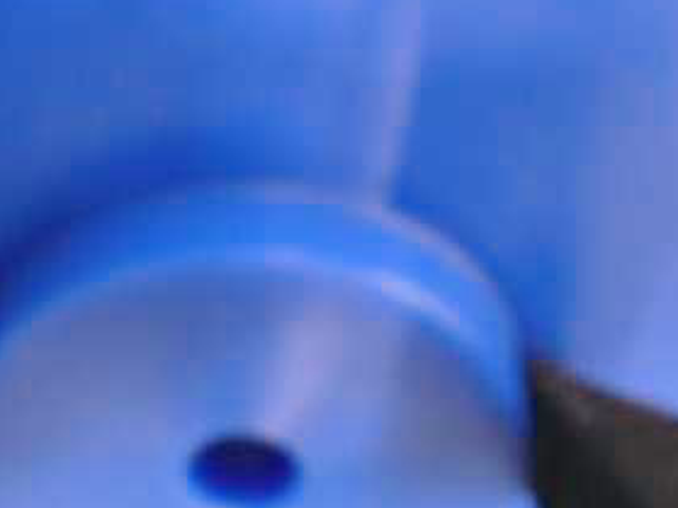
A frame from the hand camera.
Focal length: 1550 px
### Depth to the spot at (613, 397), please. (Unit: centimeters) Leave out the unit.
15.1

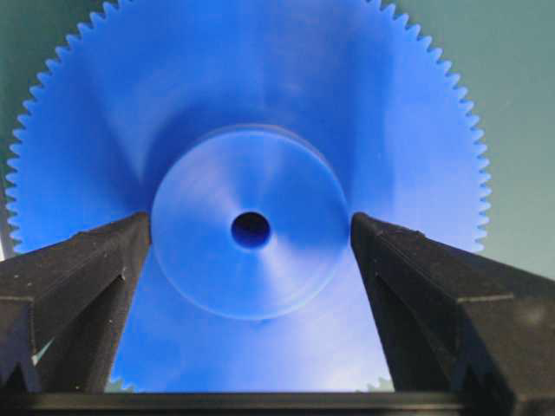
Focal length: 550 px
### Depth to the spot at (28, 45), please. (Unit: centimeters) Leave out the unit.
17.0

